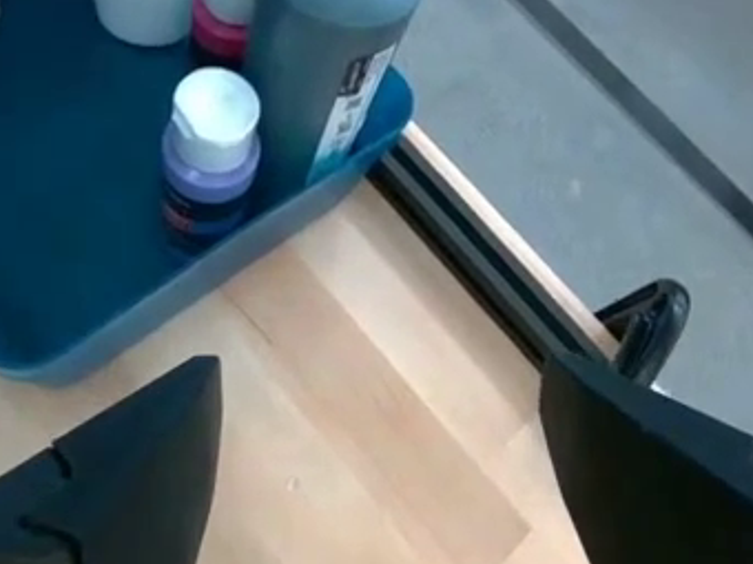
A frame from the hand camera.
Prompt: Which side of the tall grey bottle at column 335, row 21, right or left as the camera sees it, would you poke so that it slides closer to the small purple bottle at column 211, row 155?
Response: right

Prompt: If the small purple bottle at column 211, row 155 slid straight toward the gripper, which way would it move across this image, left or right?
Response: right

